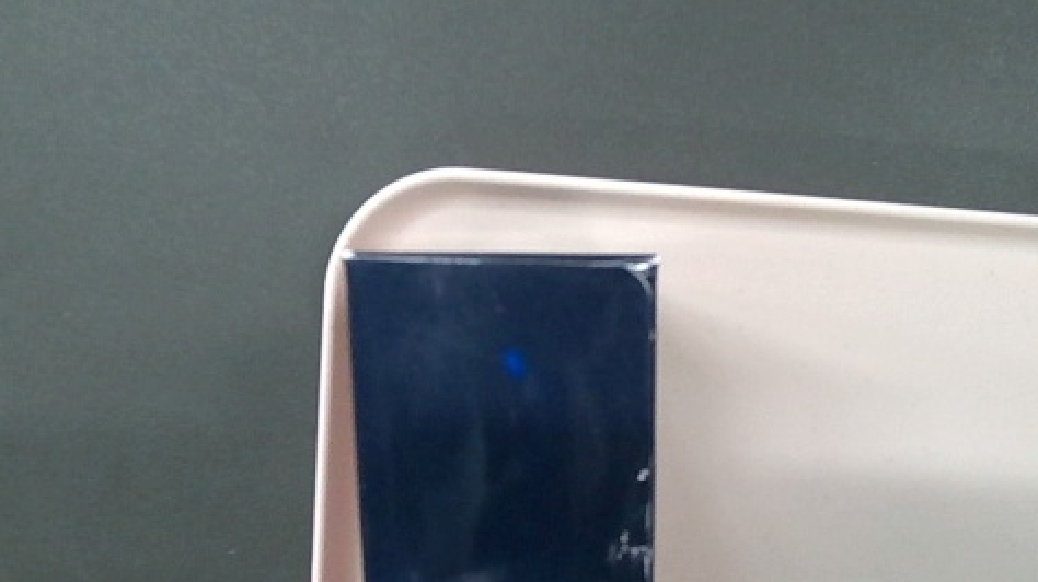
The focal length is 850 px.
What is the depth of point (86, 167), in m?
0.227
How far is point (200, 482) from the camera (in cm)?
23.6
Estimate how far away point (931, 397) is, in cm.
23.6
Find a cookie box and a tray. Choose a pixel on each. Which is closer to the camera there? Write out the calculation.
Cookie box: pixel (506, 532), depth ≈ 14.4 cm
Tray: pixel (929, 467), depth ≈ 23.8 cm
Compare the depths: 14.4 < 23.8
Closer: cookie box
